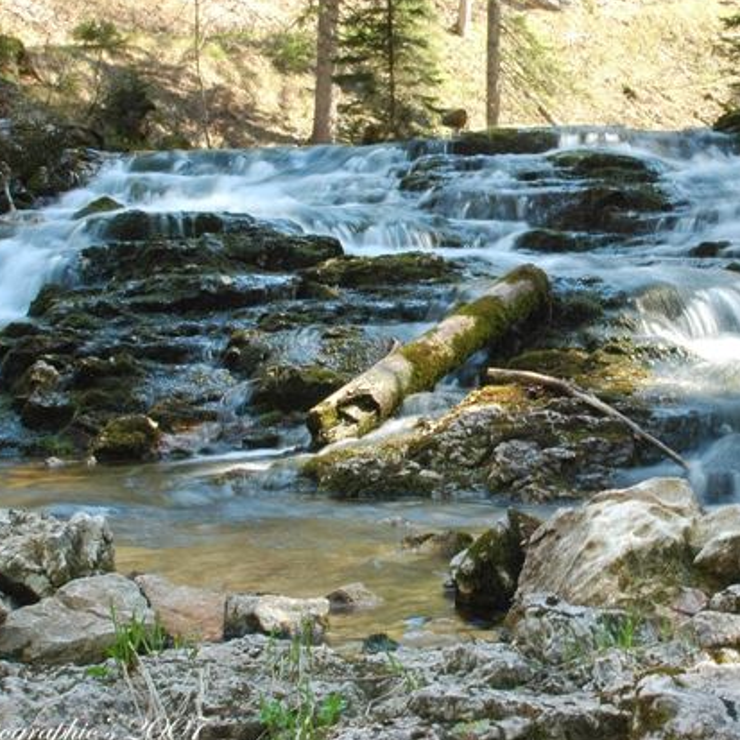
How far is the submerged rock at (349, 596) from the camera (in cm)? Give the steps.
Edges: (329, 607), (380, 597)
Real span ≈ 18.8 cm
Apparent span = √((380 - 329)² + (607 - 597)²) = 52 px
Focal length ≈ 1030 px
Distance = focal length · real span / apparent span = 1030 · 18.8 / 52 = 372.4 cm
